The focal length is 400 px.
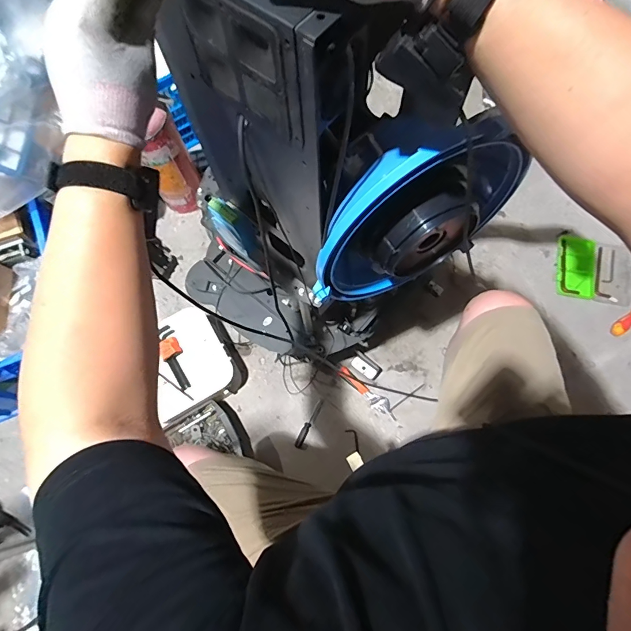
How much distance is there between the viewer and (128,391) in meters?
0.305

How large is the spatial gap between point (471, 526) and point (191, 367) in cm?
88.4

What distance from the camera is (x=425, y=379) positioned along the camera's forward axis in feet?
3.609

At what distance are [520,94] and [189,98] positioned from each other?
14.10 inches

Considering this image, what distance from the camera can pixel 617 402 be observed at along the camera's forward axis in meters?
1.043

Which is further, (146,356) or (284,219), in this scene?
(284,219)

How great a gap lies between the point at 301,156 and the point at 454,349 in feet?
1.452

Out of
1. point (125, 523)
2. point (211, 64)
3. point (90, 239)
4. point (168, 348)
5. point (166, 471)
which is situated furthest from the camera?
point (168, 348)

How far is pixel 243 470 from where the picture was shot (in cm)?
60.4

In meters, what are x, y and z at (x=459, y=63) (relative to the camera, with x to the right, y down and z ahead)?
(0.104, -0.181, 0.288)

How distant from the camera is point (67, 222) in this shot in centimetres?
31.0

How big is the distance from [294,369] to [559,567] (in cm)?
93.8

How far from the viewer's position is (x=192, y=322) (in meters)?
1.059

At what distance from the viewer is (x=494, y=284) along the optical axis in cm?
117.6

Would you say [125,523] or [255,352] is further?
[255,352]

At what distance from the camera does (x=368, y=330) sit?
95.5cm

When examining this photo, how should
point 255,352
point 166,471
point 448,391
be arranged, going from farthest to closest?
point 255,352
point 448,391
point 166,471

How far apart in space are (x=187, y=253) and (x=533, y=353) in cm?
98.5

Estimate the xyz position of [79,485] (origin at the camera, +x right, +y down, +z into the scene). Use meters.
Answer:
(-0.143, 0.103, 0.243)

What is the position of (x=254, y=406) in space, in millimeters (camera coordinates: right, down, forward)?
(-166, 245, 1086)

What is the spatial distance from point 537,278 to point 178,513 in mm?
1208

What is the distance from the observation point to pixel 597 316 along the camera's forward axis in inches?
43.81

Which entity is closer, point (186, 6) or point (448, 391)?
point (186, 6)
